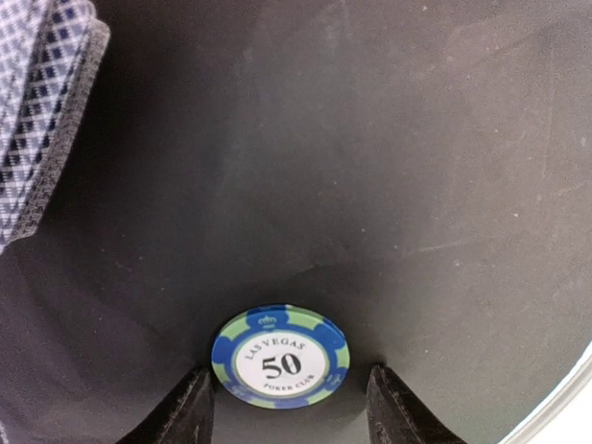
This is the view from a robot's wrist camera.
farther of the point at [540, 398] and the point at [500, 66] ... the point at [540, 398]
depth reading for the point at [427, 101] ... 6.6 centimetres
the point at [70, 294] range from camera ... 8.0 centimetres
depth at the point at [251, 338] ... 8.3 centimetres
